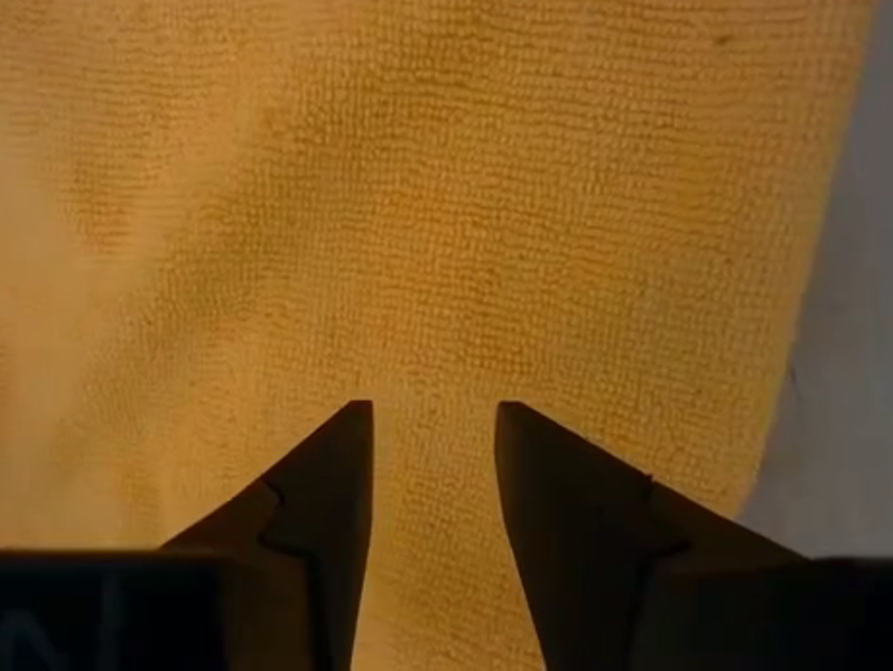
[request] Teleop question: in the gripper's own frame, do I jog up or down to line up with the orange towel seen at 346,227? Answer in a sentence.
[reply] Move the gripper up.
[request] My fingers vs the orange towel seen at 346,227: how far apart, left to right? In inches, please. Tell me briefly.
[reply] About 0.8 inches to the left.
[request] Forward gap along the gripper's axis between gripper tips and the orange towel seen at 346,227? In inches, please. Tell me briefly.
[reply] Close to 1.3 inches.
